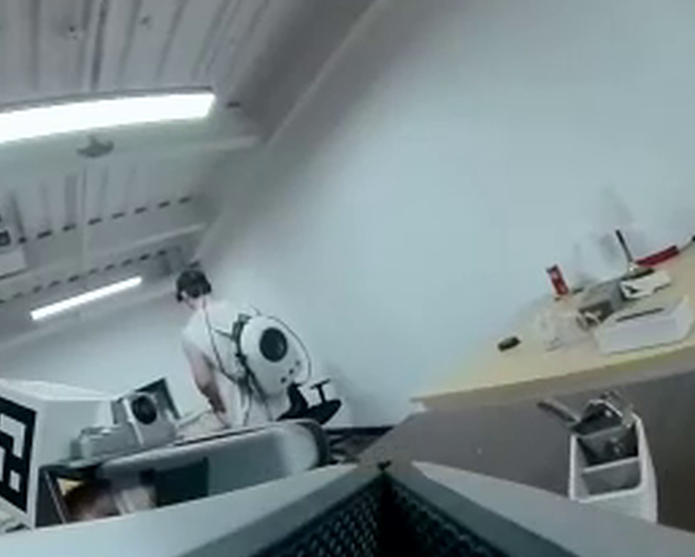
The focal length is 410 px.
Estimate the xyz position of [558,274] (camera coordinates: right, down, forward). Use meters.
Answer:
(0.964, -0.015, 1.724)

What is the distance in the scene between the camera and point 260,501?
3.56 inches

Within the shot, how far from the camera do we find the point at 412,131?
225.3 cm

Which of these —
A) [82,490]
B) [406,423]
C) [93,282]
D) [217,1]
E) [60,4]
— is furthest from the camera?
[93,282]

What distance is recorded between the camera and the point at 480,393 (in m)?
1.16

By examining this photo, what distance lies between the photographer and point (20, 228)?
127.52 inches

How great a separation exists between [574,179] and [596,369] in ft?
3.74

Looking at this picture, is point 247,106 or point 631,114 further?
point 247,106

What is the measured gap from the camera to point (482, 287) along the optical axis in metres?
2.23

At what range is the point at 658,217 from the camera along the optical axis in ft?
4.67

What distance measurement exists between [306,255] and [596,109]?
8.021ft

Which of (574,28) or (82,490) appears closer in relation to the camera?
(82,490)

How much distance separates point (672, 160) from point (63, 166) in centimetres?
324.9

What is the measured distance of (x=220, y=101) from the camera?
303.6cm

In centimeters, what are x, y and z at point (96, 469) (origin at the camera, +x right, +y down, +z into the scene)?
(-13.9, 10.4, 19.8)

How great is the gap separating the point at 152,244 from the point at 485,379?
4.92 meters

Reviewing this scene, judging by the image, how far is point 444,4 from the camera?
181.8 centimetres
